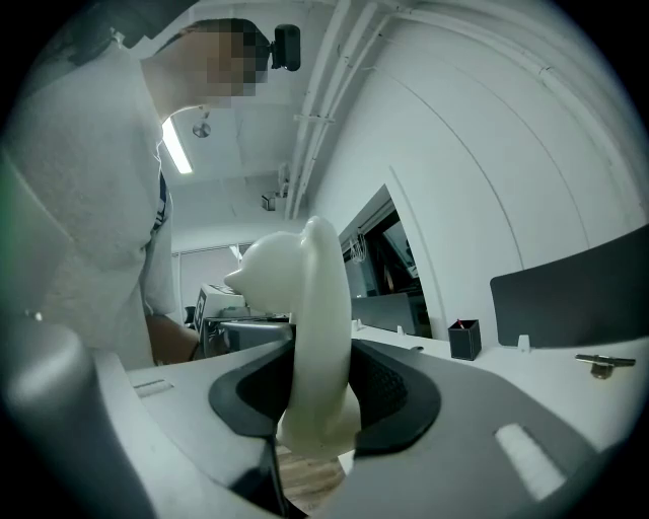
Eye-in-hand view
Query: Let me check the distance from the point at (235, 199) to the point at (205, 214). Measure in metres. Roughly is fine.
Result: ~0.7 metres.
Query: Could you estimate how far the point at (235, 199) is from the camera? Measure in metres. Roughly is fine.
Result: ~2.8 metres.
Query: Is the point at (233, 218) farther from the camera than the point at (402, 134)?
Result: Yes.
